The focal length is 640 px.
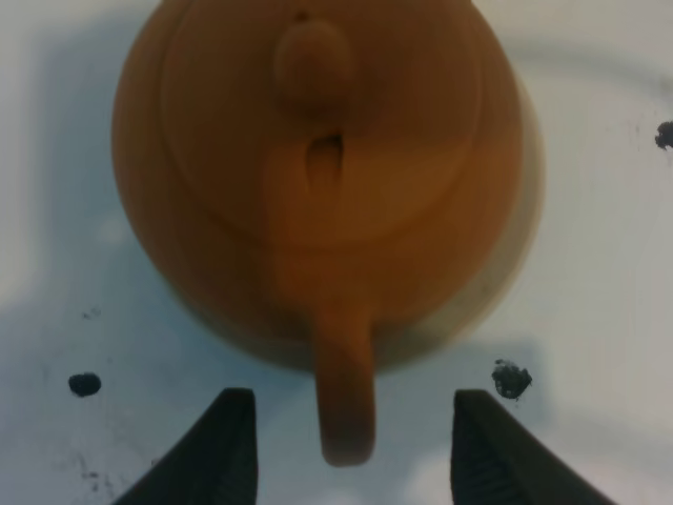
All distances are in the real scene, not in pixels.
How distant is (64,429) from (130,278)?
0.146ft

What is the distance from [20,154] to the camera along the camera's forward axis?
0.616 feet

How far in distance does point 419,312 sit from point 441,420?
0.058 m

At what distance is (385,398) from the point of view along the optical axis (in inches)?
6.85

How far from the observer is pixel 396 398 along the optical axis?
17.4cm

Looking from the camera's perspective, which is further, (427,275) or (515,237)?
(515,237)

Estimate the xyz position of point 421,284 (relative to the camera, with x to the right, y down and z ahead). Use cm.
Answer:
(1.6, 0.6, 12.0)

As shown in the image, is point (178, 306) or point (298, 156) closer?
point (298, 156)

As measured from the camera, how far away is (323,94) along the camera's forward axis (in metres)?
0.108

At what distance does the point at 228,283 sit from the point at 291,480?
0.251 ft

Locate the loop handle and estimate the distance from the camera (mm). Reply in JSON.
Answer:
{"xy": [346, 348], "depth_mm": 114}

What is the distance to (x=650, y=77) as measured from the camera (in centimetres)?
18.3

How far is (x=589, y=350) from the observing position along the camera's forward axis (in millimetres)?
174

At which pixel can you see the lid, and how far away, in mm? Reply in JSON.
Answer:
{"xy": [317, 117], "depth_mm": 110}

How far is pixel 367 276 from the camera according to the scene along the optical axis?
0.377 ft

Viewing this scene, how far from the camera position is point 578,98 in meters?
0.183

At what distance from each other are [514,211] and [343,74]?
8.8 centimetres

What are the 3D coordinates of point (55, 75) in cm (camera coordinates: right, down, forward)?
(-8.3, -5.2, 19.0)
